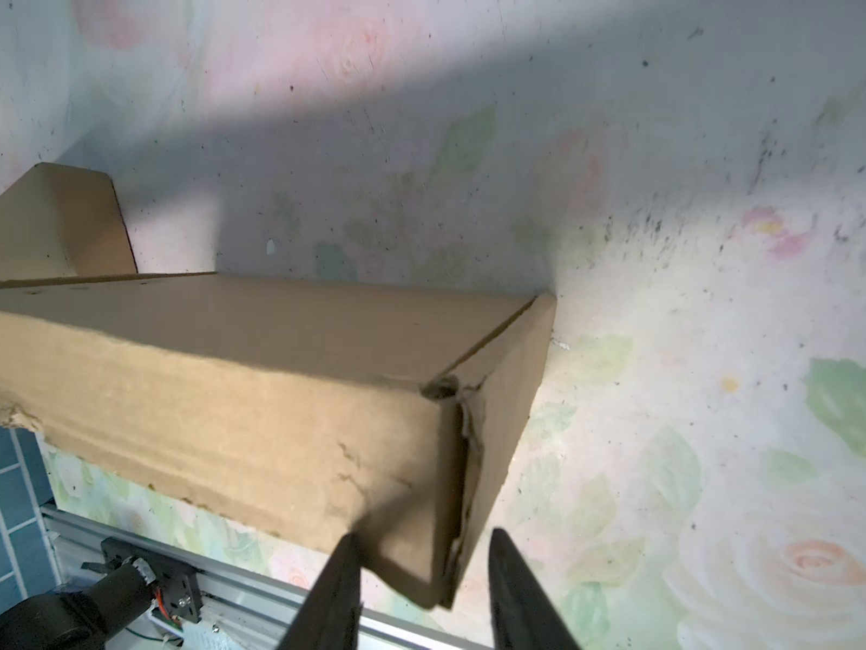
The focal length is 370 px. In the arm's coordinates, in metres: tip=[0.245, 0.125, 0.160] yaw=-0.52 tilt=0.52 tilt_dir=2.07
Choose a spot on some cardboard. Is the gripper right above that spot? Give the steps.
Cardboard: at (323, 409)
Where the gripper would land: (416, 550)
Gap right in the image ~ -0.017 m
Gap up in the image ~ 0.036 m
Image right, in the arm's axes = (cos(yaw), sin(yaw)) = (cos(-0.52), sin(-0.52)) = (0.868, -0.497)
Image up, in the arm's axes = (-sin(yaw), cos(yaw)) = (0.497, 0.868)
Move = gap right * image right + gap up * image up = -0.017 * (0.868, -0.497) + 0.036 * (0.497, 0.868) = (0.003, 0.040) m
Goal = tip + move = (0.245, 0.125) + (0.003, 0.040) = (0.248, 0.165) m
Length of the move = sqrt(0.003**2 + 0.040**2) = 0.040 m
Lined up (within 0.02 m)? 0.040 >= 0.02, so no
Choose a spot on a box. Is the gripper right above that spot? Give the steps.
Box: at (49, 231)
Where the gripper would land: (416, 550)
Gap right in the image ~ -0.416 m
Gap up in the image ~ 0.094 m
Image right, in the arm's axes = (cos(yaw), sin(yaw)) = (cos(-0.52), sin(-0.52)) = (0.868, -0.497)
Image up, in the arm's axes = (-sin(yaw), cos(yaw)) = (0.497, 0.868)
Move = gap right * image right + gap up * image up = -0.416 * (0.868, -0.497) + 0.094 * (0.497, 0.868) = (-0.314, 0.288) m
Goal = tip + move = (0.245, 0.125) + (-0.314, 0.288) = (-0.069, 0.413) m
Length of the move = sqrt((-0.314)**2 + 0.288**2) = 0.426 m
Lined up (within 0.02 m)? 0.426 >= 0.02, so no
